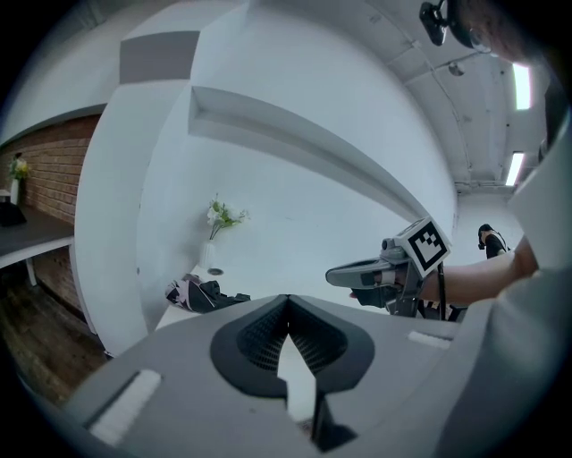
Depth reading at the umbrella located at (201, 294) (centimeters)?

27.2 centimeters.

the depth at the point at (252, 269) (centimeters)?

64.4 centimeters.

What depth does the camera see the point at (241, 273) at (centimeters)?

56.9 centimeters.

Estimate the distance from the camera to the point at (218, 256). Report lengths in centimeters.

58.4 centimeters.

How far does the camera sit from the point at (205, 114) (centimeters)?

47.5 centimeters.

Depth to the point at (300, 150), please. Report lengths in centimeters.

66.0 centimeters.

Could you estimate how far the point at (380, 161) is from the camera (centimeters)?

67.0 centimeters.

